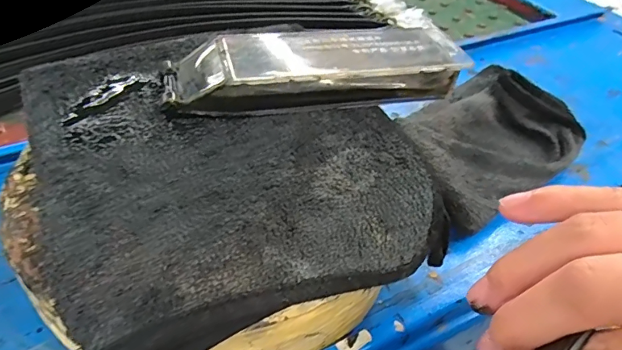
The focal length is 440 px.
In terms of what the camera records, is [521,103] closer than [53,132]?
No

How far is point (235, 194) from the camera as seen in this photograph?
16.1 cm

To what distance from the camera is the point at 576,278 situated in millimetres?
120

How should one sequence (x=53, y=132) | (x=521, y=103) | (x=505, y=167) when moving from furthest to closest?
1. (x=521, y=103)
2. (x=505, y=167)
3. (x=53, y=132)

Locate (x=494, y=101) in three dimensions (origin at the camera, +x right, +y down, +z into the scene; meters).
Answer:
(0.123, -0.049, 0.297)

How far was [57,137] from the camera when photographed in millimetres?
185

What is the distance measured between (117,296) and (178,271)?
18mm

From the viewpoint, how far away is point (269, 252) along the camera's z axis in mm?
146

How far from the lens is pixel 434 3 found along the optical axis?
533 mm

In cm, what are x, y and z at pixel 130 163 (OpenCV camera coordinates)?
(-7.2, -0.4, 17.7)

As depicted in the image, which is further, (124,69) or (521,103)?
(521,103)

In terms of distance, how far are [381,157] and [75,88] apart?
150 millimetres

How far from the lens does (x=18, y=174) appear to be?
0.191 metres

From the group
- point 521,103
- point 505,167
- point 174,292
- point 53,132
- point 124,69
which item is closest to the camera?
point 174,292

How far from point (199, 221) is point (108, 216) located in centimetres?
3.5

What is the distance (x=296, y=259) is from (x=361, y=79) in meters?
0.099

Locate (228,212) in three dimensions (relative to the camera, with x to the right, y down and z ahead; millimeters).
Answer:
(-29, 13, 153)

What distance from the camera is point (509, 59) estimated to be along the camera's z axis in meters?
0.394

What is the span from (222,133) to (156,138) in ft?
0.092

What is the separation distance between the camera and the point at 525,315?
13.1cm

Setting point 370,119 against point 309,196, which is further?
point 370,119

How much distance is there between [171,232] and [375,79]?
119 millimetres

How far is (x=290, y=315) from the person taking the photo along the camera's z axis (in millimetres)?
152
